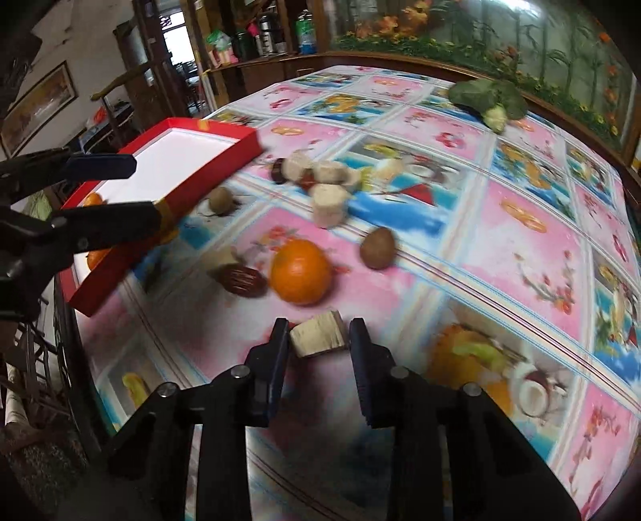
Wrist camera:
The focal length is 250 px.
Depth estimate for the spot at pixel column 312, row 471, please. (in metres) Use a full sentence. The depth of the spot at pixel column 312, row 471 is 0.09 m.
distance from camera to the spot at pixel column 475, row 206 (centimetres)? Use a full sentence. From where the picture was taken, the spot at pixel column 475, row 206 is about 17 cm away.
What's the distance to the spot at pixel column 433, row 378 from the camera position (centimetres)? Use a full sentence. The spot at pixel column 433, row 378 appears at a camera distance of 11 cm.
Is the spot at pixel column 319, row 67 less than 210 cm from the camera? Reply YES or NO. YES
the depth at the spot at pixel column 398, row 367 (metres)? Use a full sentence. The estimated depth of the spot at pixel column 398, row 367 from the camera is 0.08 m.
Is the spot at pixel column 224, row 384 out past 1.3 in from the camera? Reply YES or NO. YES
